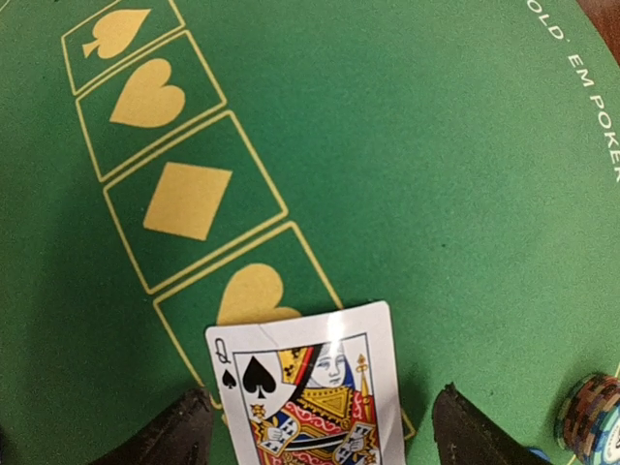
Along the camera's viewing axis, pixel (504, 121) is 110 millimetres out.
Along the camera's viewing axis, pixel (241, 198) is 102 millimetres out.
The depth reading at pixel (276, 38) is 106 millimetres.
